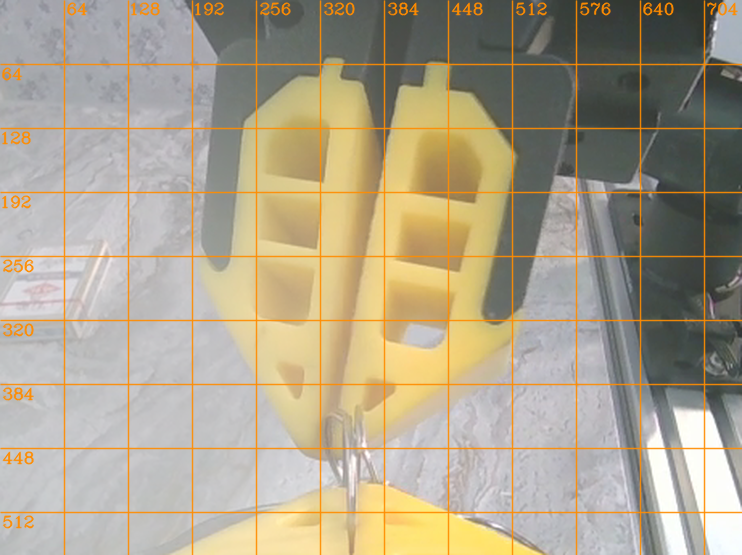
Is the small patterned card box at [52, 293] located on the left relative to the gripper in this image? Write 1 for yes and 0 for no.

1

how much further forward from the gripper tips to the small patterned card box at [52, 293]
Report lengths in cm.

~30.5 centimeters.

